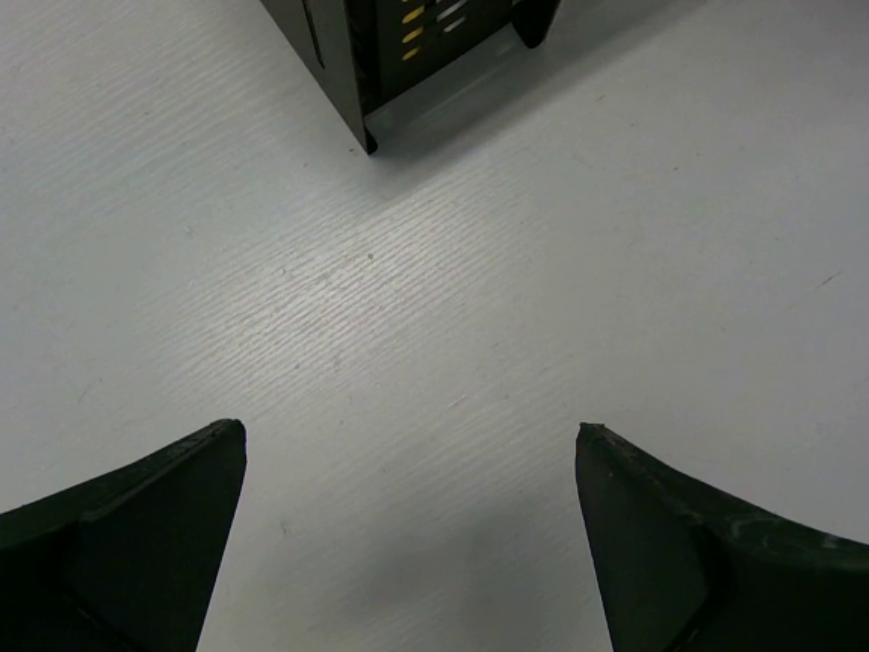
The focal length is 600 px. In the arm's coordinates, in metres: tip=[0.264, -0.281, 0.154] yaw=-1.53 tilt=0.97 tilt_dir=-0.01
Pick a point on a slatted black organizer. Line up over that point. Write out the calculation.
Slatted black organizer: pixel (368, 52)
Spot straight below the gripper: (398, 427)
Gap right in the image ≈ -0.014 m
Gap up in the image ≈ 0.146 m
Image right, in the arm's axes = (cos(yaw), sin(yaw)) = (cos(-1.53), sin(-1.53)) = (0.041, -0.999)
Image up, in the arm's axes = (-sin(yaw), cos(yaw)) = (0.999, 0.041)
Move = gap right × image right + gap up × image up = -0.014 × (0.041, -0.999) + 0.146 × (0.999, 0.041) = (0.145, 0.020) m
Target = tip + move = (0.264, -0.281) + (0.145, 0.020) = (0.409, -0.261) m
Distance to move = √(0.145² + 0.020²) = 0.146 m
Lined up to begin with (within 0.02 m)? 0.146 ≥ 0.02, so no
